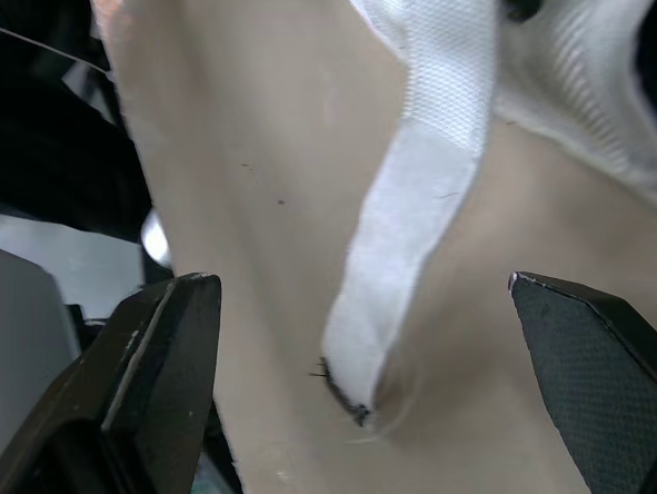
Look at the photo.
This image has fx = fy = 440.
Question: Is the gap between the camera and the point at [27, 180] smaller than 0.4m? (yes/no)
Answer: no

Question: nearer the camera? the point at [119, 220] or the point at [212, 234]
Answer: the point at [212, 234]

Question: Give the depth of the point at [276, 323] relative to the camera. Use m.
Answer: approx. 0.176m

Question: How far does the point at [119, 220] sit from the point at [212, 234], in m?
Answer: approx. 0.749m

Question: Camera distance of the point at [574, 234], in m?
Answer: approx. 0.121m

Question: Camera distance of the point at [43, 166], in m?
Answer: approx. 0.786m

